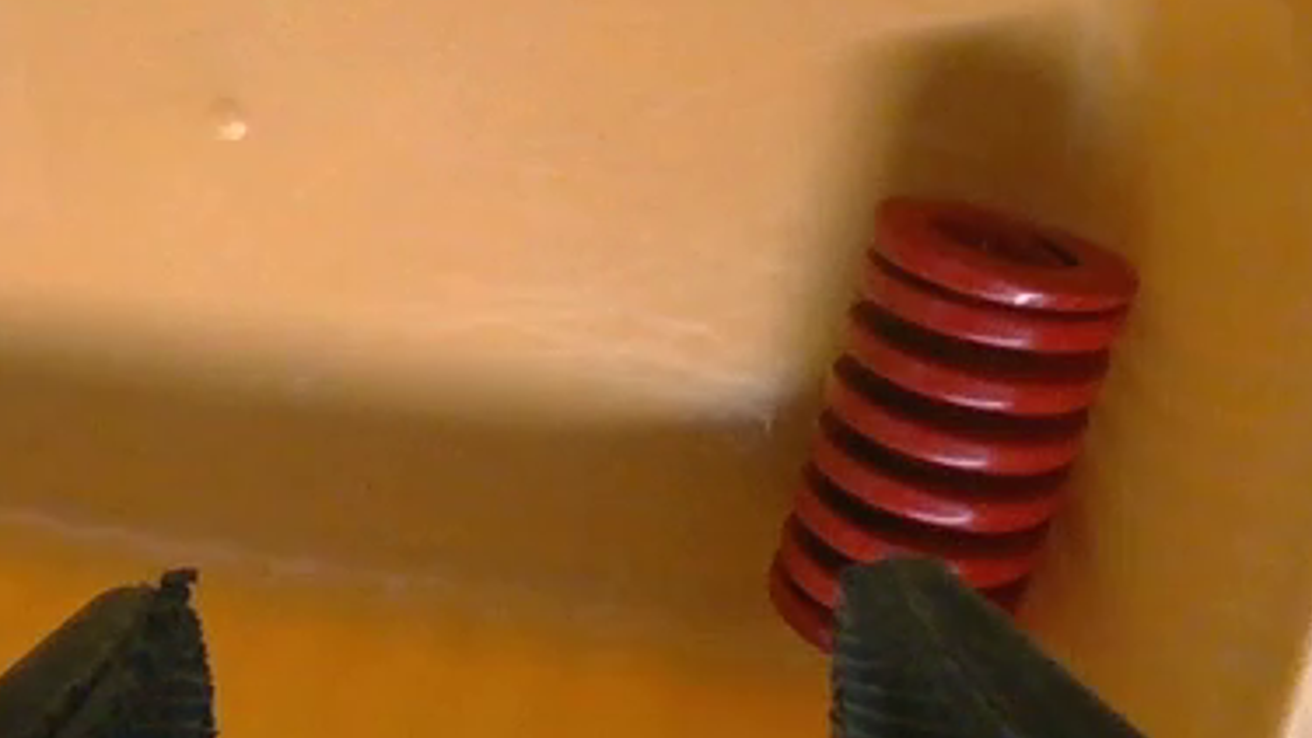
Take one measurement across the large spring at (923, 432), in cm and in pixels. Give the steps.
Actual size ~ 3.0 cm
Opposite edges: (824, 403), (1069, 476)
Size in the image = sqrt((1069 - 824)**2 + (476 - 403)**2) = 256 px
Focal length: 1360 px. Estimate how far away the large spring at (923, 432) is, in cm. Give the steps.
Distance from the camera = focal length * actual size / size in the image = 1360 * 3.0 / 256 = 15.9 cm
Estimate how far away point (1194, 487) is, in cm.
14.8
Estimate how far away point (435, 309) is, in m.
0.188
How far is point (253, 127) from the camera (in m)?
0.185
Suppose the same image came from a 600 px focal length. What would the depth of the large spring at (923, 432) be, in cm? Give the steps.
Distance from the camera = focal length * actual size / size in the image = 600 * 3.0 / 256 = 7.0 cm
